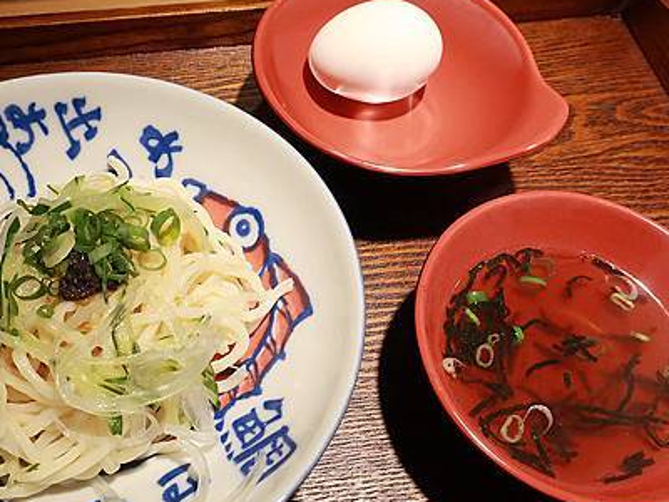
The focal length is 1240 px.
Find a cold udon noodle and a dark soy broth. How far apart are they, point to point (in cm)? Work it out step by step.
Cold udon noodle: at (72, 342), depth ~ 44.2 cm
Dark soy broth: at (567, 363), depth ~ 48.0 cm
Difference in the image plane ~ 18.5 cm
Depth difference = 48.0 - 44.2 = 3.8 cm
Distance = sqrt(difference in the image plane**2 + depth difference**2) = sqrt(18.5**2 + 3.8**2) = 18.9 cm
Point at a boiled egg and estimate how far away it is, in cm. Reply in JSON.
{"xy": [377, 51], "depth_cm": 52.7}
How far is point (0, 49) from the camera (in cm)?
52.7
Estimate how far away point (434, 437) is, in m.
0.455
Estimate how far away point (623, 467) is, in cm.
45.3
